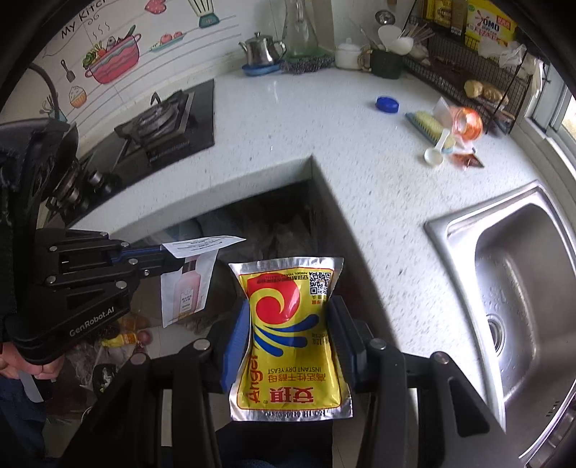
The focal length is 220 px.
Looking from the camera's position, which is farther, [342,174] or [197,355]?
[342,174]

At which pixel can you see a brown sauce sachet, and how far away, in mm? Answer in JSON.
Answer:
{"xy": [467, 160], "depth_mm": 251}

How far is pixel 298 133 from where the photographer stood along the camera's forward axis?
31.7 centimetres

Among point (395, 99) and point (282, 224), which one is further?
point (282, 224)

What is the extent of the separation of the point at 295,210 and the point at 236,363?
684 mm

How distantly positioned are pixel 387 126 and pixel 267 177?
22.2 cm

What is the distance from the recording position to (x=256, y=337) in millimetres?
110

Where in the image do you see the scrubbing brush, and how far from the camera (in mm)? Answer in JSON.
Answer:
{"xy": [430, 124], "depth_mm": 266}

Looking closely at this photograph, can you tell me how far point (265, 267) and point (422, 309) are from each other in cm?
16.1

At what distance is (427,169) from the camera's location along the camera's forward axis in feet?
0.841

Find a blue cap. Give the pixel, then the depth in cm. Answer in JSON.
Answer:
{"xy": [388, 104], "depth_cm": 31.1}

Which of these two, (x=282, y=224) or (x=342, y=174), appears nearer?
(x=342, y=174)

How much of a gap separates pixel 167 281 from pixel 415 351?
231mm

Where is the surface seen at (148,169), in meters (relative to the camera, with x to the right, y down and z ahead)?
(-0.267, -0.144, 0.336)

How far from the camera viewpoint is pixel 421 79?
407mm

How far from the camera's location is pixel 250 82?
0.458 meters

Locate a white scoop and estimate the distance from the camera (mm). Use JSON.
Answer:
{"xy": [434, 153], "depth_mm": 252}

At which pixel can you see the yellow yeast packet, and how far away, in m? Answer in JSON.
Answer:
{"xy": [292, 335], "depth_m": 0.110}

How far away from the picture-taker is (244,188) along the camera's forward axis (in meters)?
0.313

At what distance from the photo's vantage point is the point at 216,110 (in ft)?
1.313

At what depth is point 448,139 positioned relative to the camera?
0.822 ft

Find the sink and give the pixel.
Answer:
(518, 295)

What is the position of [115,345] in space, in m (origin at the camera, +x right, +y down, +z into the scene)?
(-0.965, 0.549, 0.834)
